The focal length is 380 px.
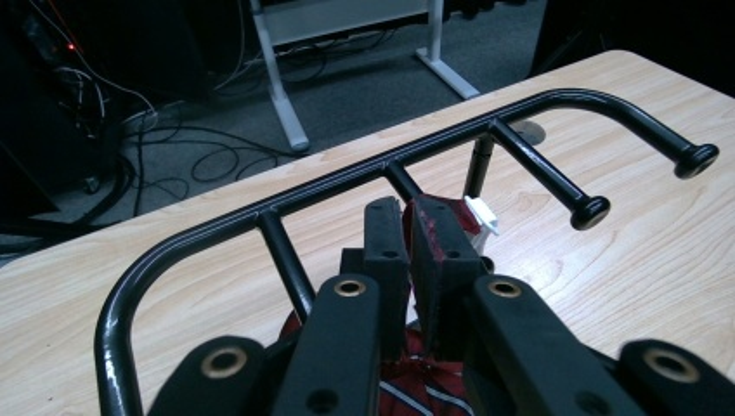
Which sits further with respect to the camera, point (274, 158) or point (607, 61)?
point (274, 158)

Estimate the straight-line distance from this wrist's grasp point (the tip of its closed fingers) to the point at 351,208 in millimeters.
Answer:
256

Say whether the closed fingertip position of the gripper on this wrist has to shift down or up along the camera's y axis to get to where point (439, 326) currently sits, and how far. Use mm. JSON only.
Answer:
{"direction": "down", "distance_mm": 18}

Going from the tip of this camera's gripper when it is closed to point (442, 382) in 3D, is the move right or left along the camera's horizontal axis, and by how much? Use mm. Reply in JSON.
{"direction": "right", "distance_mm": 34}

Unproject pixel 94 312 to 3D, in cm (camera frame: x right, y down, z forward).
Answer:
(-22.9, 8.7, 31.3)

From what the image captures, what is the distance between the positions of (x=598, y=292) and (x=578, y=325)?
0.04m

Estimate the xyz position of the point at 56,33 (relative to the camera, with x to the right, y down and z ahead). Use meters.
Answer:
(-1.094, -0.614, 1.312)

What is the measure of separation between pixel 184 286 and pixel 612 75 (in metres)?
0.56

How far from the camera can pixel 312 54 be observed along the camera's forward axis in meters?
1.88

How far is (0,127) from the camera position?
113.8 centimetres

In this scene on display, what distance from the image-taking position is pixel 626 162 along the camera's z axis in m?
0.38

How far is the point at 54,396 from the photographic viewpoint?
27.0 cm

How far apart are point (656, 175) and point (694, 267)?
10.7 cm

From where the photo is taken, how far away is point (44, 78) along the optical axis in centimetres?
125.3

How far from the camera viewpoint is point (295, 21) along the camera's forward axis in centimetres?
140.7

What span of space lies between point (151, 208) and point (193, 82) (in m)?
0.49

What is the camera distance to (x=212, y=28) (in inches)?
62.81

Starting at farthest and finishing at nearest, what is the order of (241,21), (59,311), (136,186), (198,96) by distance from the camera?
(241,21)
(198,96)
(136,186)
(59,311)

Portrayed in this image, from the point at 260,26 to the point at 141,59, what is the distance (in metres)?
0.49

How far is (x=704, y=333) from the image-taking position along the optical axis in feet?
0.88

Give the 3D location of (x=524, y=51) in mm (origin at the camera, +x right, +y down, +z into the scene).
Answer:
(738, -743, 1765)

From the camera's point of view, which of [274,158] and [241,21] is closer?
[274,158]

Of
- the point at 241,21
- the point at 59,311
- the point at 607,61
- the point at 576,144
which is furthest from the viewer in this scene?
the point at 241,21

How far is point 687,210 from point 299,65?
5.759 feet

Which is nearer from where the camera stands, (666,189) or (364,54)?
(666,189)

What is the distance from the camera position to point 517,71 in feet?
5.42

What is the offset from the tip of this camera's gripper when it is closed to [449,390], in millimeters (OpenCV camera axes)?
(39, 101, 110)
